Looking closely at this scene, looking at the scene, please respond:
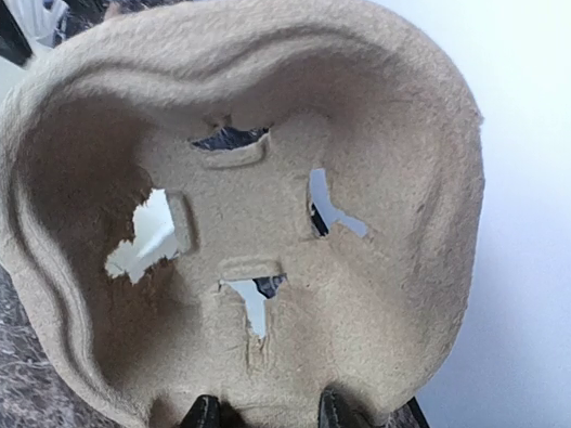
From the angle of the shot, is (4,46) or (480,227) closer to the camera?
(4,46)

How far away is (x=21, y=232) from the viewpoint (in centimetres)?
6.3

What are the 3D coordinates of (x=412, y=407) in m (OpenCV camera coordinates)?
(0.221, 0.330, 0.554)

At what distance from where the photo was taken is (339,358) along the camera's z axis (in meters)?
0.098

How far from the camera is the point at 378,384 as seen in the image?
8.9cm

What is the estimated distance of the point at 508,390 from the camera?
43.5 centimetres

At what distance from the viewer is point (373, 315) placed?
96 mm

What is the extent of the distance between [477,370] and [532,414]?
11.6cm

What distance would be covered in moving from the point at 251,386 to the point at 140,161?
2.68 inches

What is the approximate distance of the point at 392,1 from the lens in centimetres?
44.9

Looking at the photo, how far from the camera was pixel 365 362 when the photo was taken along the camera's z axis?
93 millimetres

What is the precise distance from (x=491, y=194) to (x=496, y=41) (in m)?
0.188

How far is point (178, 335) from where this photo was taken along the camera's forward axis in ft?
0.344

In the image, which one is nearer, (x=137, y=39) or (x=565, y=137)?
(x=137, y=39)

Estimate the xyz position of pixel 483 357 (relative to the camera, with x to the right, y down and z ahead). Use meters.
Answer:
(0.292, 0.206, 0.463)

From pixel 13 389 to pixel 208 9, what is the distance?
1.514 ft

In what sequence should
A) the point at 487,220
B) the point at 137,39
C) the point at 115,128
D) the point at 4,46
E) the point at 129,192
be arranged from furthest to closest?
the point at 487,220, the point at 4,46, the point at 129,192, the point at 115,128, the point at 137,39

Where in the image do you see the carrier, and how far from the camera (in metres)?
[245, 200], 0.112 metres
